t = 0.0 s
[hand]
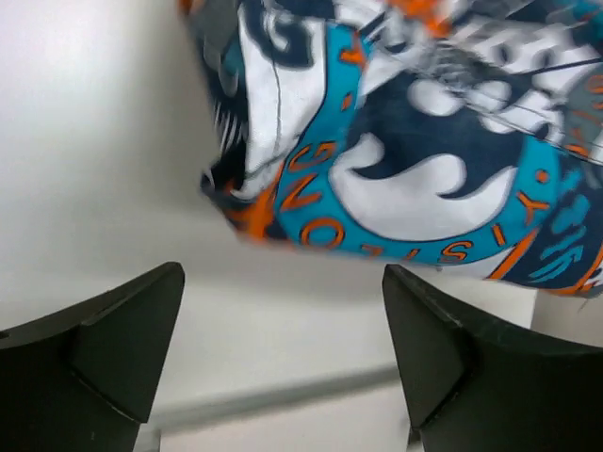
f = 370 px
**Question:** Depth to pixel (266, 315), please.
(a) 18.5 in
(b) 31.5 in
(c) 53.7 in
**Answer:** a

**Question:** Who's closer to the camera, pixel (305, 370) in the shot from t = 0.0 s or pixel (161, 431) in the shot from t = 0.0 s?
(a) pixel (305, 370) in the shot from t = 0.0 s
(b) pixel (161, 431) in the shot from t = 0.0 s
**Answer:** b

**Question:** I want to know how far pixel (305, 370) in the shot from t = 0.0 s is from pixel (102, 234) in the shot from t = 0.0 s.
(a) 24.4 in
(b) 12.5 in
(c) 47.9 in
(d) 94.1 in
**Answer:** b

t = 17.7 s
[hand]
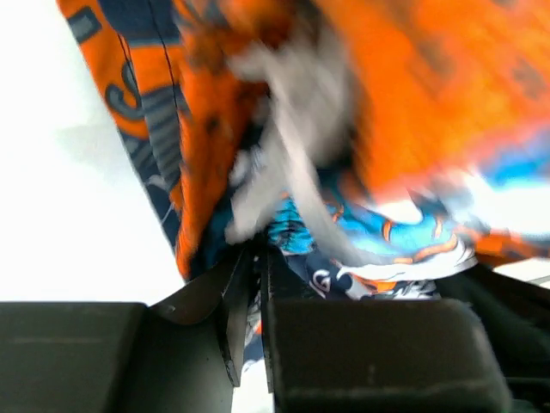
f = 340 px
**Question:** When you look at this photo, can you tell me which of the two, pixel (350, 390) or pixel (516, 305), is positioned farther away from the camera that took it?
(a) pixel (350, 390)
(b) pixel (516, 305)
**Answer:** b

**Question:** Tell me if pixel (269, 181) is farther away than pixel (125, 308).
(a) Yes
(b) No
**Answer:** a

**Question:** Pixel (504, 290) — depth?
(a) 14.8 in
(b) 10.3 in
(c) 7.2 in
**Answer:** c

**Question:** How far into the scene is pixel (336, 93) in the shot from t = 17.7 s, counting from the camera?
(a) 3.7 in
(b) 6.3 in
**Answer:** a

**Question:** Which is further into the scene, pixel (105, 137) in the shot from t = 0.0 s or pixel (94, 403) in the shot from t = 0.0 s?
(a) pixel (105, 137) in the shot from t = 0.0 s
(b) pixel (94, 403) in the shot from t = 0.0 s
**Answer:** a

